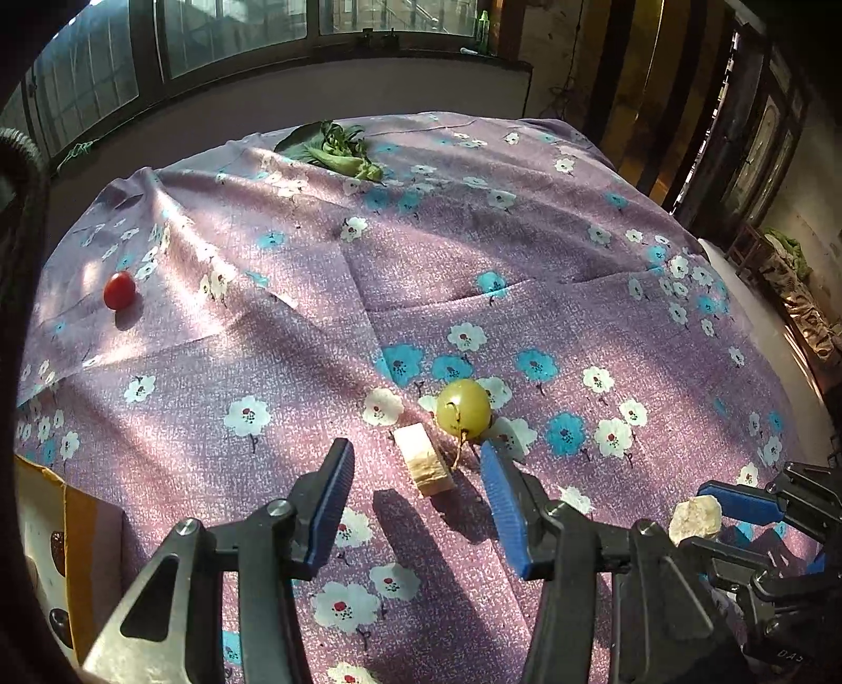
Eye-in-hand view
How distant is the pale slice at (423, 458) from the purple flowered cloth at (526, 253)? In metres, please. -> 0.174
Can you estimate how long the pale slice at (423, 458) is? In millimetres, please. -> 29
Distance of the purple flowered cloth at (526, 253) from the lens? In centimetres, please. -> 21.8
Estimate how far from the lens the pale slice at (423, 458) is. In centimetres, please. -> 11.3
